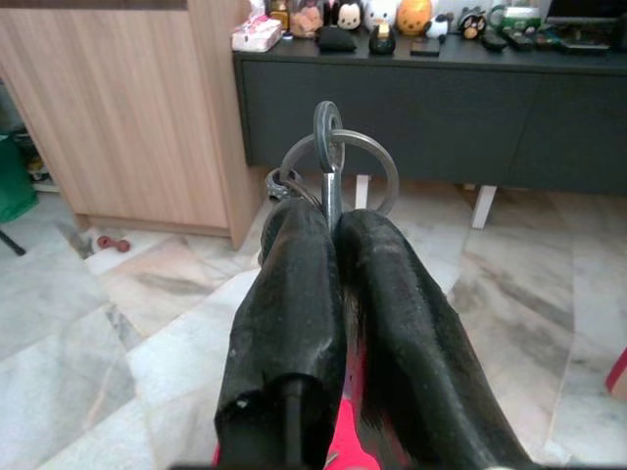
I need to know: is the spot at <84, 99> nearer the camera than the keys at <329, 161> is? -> no
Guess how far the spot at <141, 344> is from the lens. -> about 96.8 cm
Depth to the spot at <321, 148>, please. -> about 9.6 cm
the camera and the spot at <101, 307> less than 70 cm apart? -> no
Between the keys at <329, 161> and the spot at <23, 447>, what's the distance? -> about 101.2 cm
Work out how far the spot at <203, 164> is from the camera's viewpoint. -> about 106.1 cm
